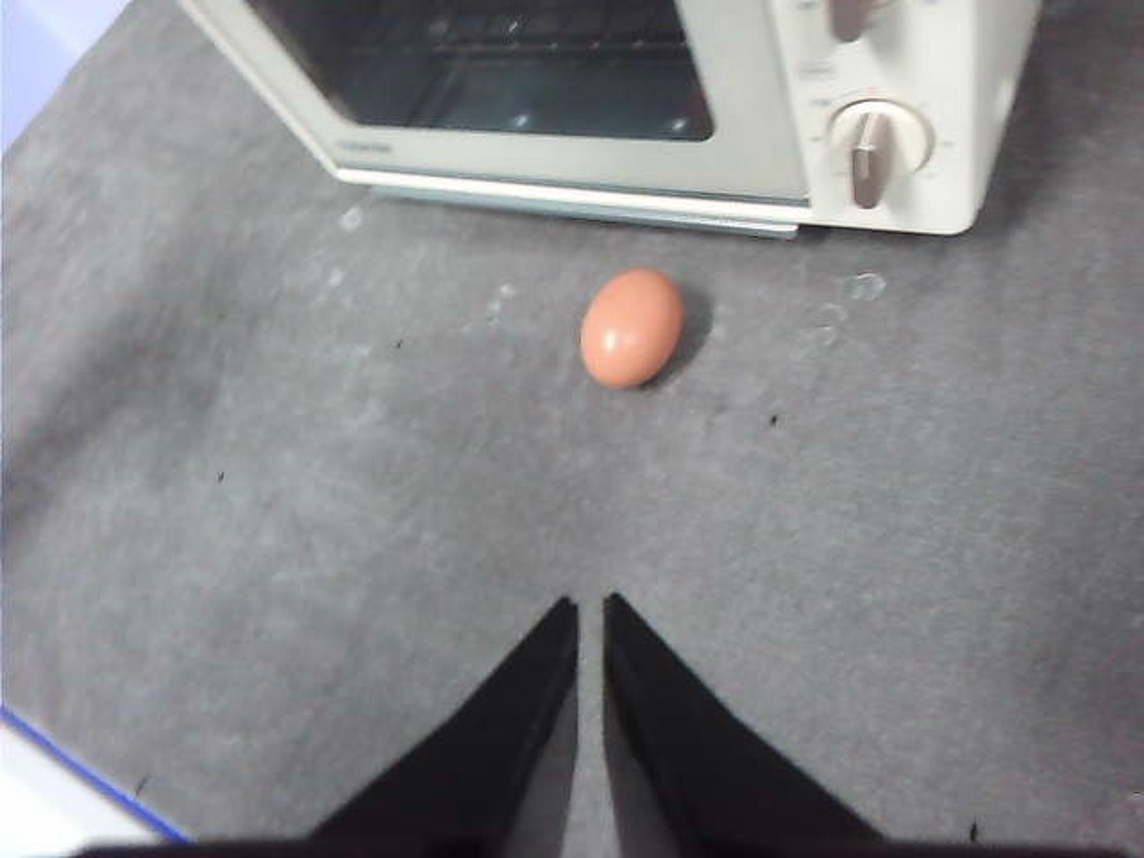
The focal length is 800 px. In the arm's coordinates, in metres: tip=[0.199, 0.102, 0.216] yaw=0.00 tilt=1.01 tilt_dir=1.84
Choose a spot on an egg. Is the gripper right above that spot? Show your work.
Egg: pixel (633, 320)
Spot straight below the gripper: (809, 812)
Gap right in the picture: about -0.039 m
Gap up in the picture: about 0.192 m
Picture right, in the arm's axes = (cos(yaw), sin(yaw)) = (cos(0.00), sin(0.00)) = (1.000, 0.000)
Picture up, in the arm's axes = (-sin(yaw), cos(yaw)) = (0.000, 1.000)
Move = gap right * picture right + gap up * picture up = -0.039 * (1.000, 0.000) + 0.192 * (0.000, 1.000) = (-0.039, 0.192) m
Target = tip + move = (0.199, 0.102) + (-0.039, 0.192) = (0.160, 0.294) m
Length of the move = sqrt((-0.039)^2 + 0.192^2) = 0.196 m
Lined up (within 0.02 m)? 0.196 >= 0.02, so no
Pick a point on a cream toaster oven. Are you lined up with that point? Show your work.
Cream toaster oven: pixel (764, 117)
Spot straight below the gripper: (809, 812)
Gap right in the picture: about 0.034 m (measured parallel to the ground, though from here the point appears left of the landing spot)
Gap up in the picture: about 0.232 m
Picture right, in the arm's axes = (cos(yaw), sin(yaw)) = (cos(0.00), sin(0.00)) = (1.000, 0.000)
Picture up, in the arm's axes = (-sin(yaw), cos(yaw)) = (0.000, 1.000)
Move = gap right * picture right + gap up * picture up = 0.034 * (1.000, 0.000) + 0.232 * (0.000, 1.000) = (0.034, 0.232) m
Target = tip + move = (0.199, 0.102) + (0.034, 0.232) = (0.233, 0.334) m
Length of the move = sqrt(0.034^2 + 0.232^2) = 0.234 m
Lined up (within 0.02 m)? 0.234 >= 0.02, so no
